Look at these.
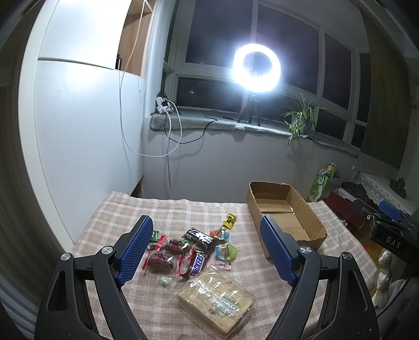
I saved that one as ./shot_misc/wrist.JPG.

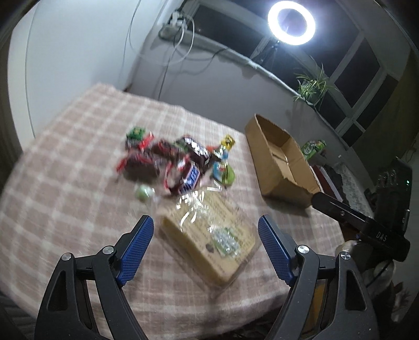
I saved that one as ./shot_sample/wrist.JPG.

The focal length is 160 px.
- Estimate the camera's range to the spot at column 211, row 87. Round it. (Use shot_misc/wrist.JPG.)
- The spot at column 211, row 87 sits about 136 cm away.
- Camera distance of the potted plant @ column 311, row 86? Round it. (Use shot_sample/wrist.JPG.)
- Looks like 61 cm.
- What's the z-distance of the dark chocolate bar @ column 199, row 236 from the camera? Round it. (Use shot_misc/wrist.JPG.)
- The camera is 33 cm from the dark chocolate bar @ column 199, row 236.
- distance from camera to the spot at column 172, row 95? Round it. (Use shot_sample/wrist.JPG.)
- About 71 cm from the camera.
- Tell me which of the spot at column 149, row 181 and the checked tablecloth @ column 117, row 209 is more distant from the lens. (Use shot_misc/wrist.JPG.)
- The spot at column 149, row 181, it's more distant.
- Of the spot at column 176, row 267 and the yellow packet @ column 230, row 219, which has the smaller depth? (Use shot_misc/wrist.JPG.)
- The spot at column 176, row 267, I think.
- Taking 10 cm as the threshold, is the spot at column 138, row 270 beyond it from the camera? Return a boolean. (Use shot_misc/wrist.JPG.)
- true
